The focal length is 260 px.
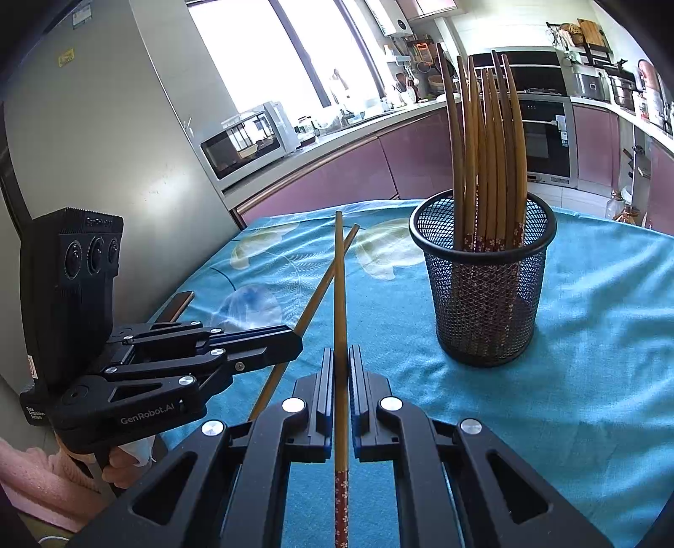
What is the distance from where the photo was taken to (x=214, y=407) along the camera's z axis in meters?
0.220

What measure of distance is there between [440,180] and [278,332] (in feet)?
5.407

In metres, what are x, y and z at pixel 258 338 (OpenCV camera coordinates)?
(-0.043, 0.026, 0.136)

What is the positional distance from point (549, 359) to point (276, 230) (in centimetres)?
49.8

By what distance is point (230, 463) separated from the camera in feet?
0.204

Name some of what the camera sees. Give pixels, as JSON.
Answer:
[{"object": "black mesh holder", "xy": [484, 295]}]

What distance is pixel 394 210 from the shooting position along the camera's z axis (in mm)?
365

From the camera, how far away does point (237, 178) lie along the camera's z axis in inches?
34.03

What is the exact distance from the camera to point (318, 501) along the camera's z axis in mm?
127

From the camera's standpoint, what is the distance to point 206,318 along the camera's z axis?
35.1cm

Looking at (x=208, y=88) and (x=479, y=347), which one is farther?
(x=208, y=88)

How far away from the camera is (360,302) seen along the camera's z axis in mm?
259

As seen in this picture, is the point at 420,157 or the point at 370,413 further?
the point at 420,157

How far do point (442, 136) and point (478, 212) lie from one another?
5.441 feet

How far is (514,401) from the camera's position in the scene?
0.418 feet

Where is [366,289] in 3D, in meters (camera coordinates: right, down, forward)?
(0.030, -0.002, 0.271)

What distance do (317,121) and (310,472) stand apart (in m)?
1.714

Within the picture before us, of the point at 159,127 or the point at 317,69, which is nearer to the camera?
the point at 159,127
